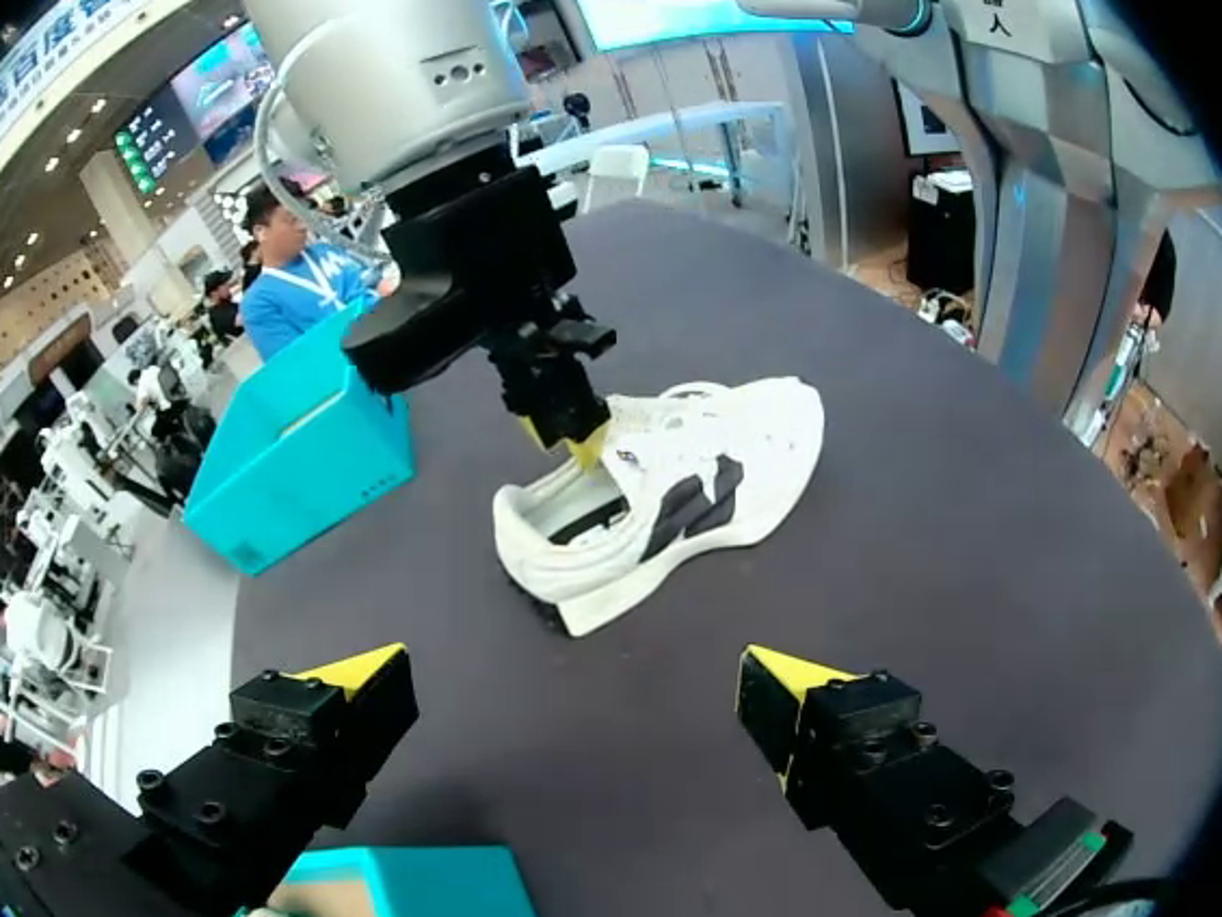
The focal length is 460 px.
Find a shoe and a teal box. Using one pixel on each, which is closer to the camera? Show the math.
Shoe: at (708, 463), depth ≈ 29.9 cm
Teal box: at (310, 446), depth ≈ 44.1 cm
Comparison: 29.9 < 44.1
Closer: shoe
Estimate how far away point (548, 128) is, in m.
4.188
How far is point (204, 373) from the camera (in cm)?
452.7
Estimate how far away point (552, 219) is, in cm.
18.7
